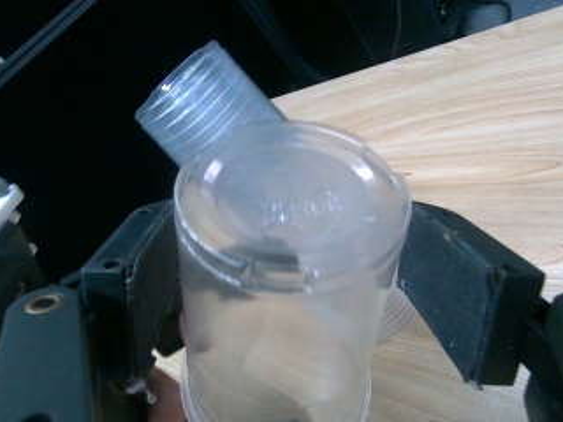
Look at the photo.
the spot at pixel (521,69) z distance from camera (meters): 0.32
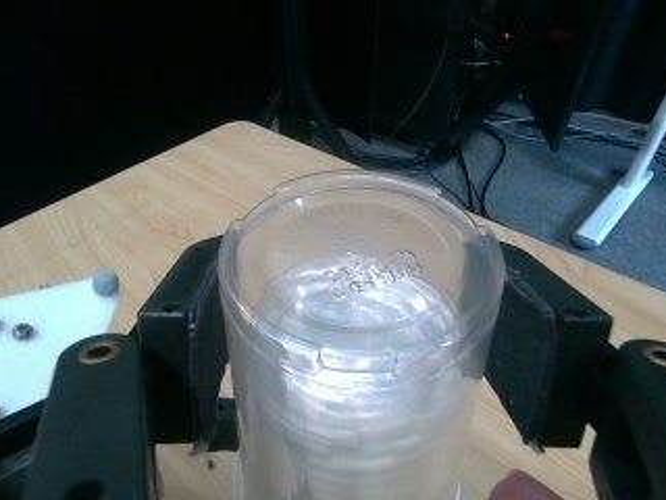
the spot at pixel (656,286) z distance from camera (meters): 1.20
